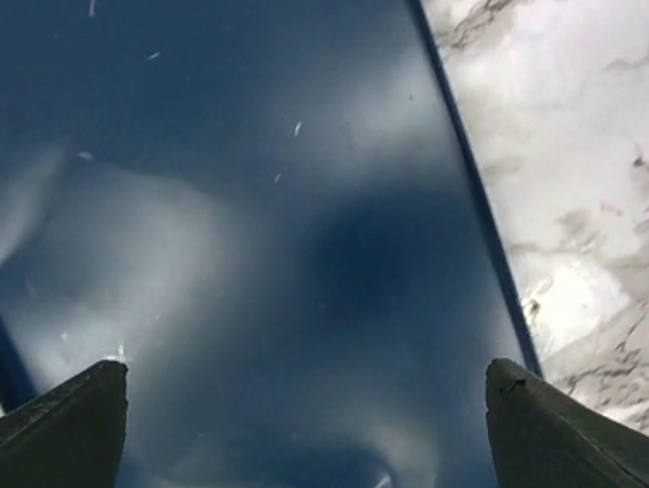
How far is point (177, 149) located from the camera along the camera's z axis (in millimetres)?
274

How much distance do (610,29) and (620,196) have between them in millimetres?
64

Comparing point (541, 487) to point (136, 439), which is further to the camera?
point (136, 439)

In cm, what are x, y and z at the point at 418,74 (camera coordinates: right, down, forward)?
(3.7, -6.6, 26.6)

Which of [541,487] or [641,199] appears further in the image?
[641,199]

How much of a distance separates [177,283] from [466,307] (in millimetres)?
119

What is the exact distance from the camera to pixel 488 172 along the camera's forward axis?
0.270 metres

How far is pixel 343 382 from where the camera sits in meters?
0.278

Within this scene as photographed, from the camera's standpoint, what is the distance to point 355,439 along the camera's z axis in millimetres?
280

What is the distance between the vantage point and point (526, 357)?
27.3 cm

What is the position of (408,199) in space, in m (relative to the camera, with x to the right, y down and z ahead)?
(0.033, -0.017, 0.270)

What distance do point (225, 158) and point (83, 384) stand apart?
0.159m

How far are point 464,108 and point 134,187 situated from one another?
13.6 cm

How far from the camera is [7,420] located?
0.107 m

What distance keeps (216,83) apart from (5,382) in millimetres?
153

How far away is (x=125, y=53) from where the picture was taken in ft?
0.891

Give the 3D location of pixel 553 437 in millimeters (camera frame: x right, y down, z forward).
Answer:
(35, 30, 100)

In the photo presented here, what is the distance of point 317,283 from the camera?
27.5cm

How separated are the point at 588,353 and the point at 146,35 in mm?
220

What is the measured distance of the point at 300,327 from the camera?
0.277m
